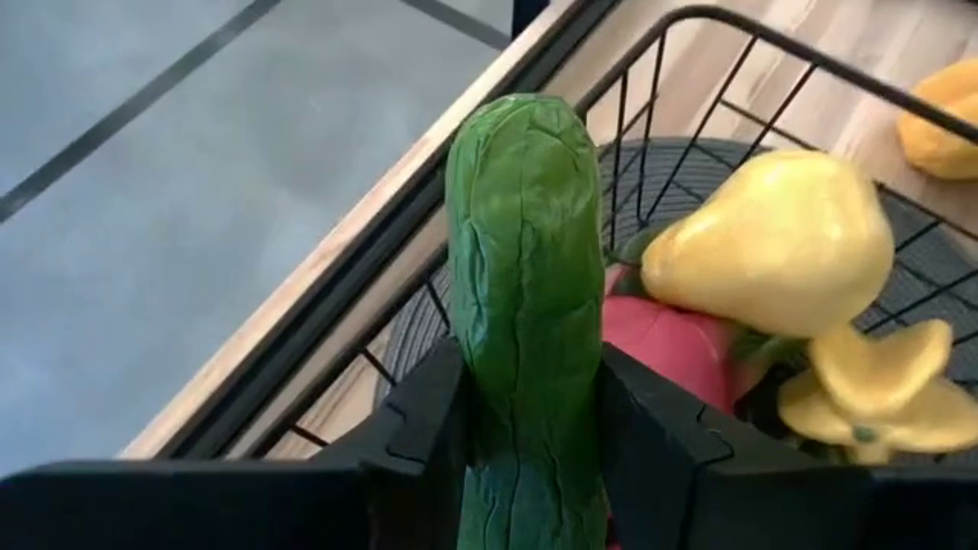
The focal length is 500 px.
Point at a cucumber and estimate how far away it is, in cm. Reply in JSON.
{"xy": [521, 176], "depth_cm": 8.6}
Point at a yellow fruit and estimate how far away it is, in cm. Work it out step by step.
Location: (772, 260)
Endpoints: (748, 325), (799, 152)
Span in the image = √((799 - 748)² + (325 - 152)²) = 180 px
Actual span ≈ 7.2 cm
Distance from the camera = focal length · actual span / span in the image = 500 · 7.2 / 180 = 20.0 cm
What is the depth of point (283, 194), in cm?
144.2
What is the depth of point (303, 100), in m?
1.590
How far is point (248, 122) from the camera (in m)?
1.553
